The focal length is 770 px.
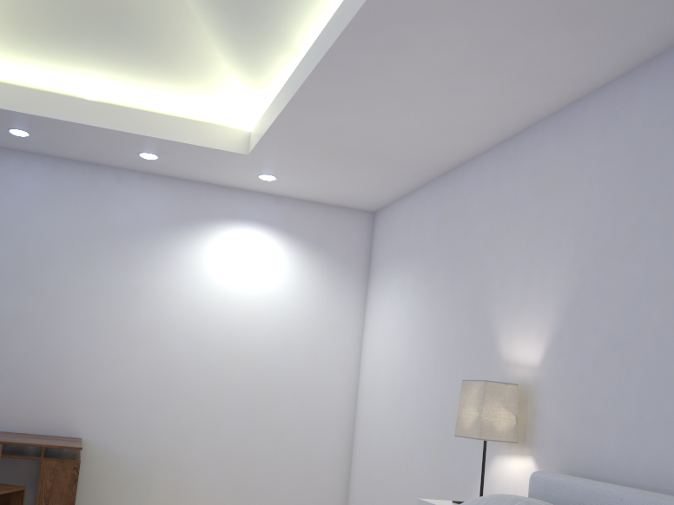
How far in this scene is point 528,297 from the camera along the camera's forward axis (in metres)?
3.77

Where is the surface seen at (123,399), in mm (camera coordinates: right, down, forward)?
(-1474, 1016, 5192)

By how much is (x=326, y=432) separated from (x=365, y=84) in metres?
2.87

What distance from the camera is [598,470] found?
121 inches

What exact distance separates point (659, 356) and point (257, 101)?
9.43 ft

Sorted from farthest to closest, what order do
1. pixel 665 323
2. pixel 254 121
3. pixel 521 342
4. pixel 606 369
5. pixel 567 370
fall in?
pixel 254 121
pixel 521 342
pixel 567 370
pixel 606 369
pixel 665 323

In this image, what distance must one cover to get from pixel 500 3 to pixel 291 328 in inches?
128

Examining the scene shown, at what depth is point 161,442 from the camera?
5225 mm

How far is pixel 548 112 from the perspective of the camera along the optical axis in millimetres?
3834

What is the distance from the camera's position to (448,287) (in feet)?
15.1

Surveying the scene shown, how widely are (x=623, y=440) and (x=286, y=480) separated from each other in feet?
9.99

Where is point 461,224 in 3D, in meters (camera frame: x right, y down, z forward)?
(0.73, -0.16, 4.57)

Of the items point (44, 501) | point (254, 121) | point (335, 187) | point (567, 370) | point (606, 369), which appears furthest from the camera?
point (335, 187)

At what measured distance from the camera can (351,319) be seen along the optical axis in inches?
229

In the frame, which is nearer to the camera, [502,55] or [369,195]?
[502,55]

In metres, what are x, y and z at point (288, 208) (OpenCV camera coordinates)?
(-0.36, -0.33, 5.80)

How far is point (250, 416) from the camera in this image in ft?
17.9

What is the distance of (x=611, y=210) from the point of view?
328cm

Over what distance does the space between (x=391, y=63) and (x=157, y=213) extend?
2.58 m

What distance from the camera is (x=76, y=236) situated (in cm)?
527

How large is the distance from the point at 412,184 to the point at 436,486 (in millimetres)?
1983

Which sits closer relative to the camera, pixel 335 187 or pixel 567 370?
pixel 567 370
